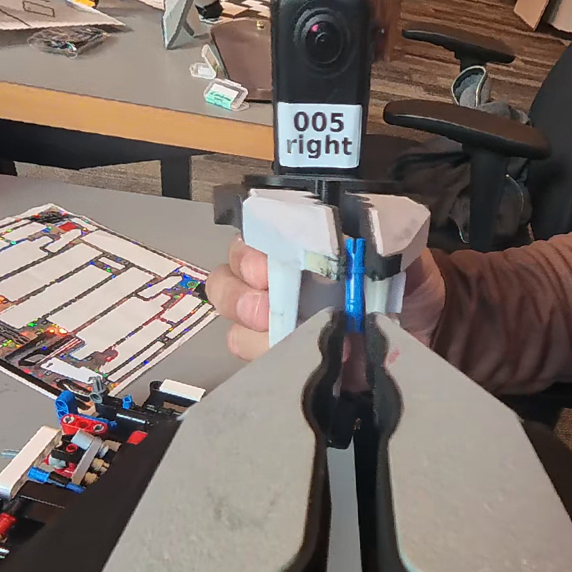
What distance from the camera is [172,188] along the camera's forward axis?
2.259 ft

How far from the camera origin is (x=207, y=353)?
1.273 feet

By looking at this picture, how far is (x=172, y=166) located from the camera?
0.67m

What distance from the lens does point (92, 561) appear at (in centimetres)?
7.1

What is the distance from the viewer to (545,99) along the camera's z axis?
1.15 m

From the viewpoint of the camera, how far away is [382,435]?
10.3cm

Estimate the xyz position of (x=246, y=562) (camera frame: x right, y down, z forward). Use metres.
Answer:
(-0.005, 0.035, 0.068)

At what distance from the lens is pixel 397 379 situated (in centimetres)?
10.2

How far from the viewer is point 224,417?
96mm

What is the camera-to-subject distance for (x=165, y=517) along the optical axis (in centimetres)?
7.6
